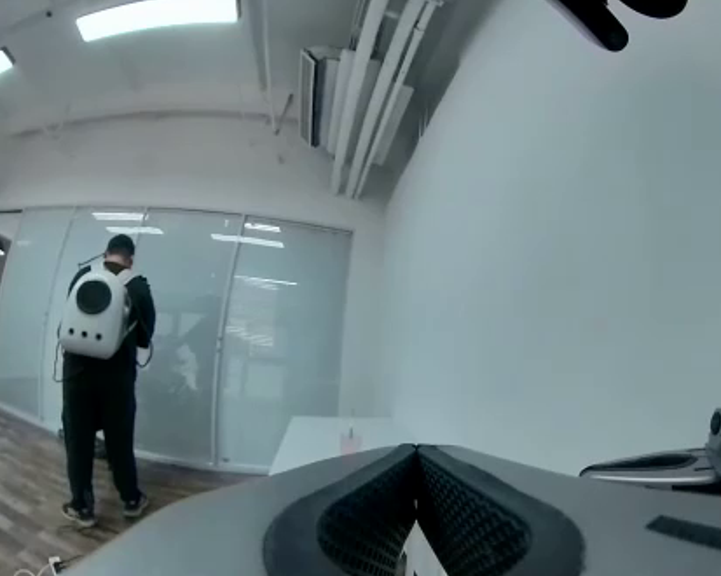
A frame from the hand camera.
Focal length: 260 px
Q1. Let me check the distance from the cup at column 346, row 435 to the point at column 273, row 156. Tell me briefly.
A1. That's roughly 2.84 m.

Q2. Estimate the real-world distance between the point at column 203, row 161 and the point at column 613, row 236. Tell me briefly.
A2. Looks like 3.37 m.

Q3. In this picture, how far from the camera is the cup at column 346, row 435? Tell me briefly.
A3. Estimated at 0.84 m.

